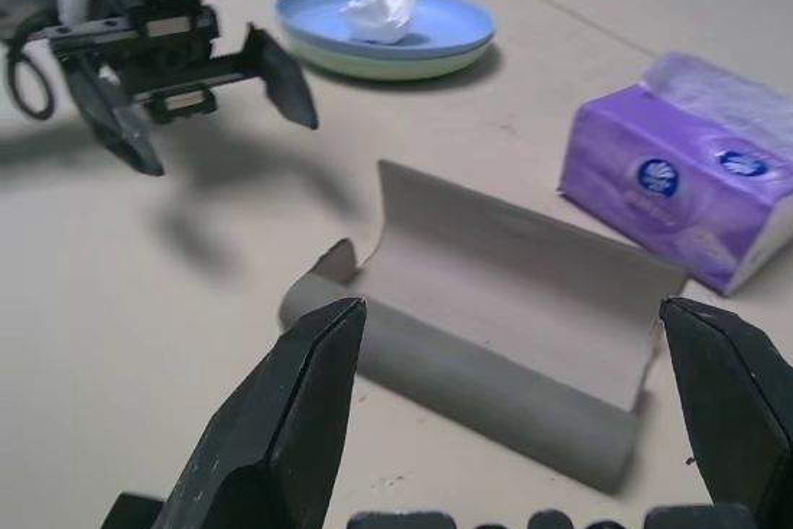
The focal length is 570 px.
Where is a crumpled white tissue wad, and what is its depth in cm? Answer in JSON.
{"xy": [379, 10], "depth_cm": 47.5}
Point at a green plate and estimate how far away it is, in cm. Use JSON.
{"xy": [421, 65], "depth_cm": 44.0}
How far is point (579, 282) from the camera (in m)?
0.268
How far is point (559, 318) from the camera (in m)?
0.279
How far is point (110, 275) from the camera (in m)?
0.277
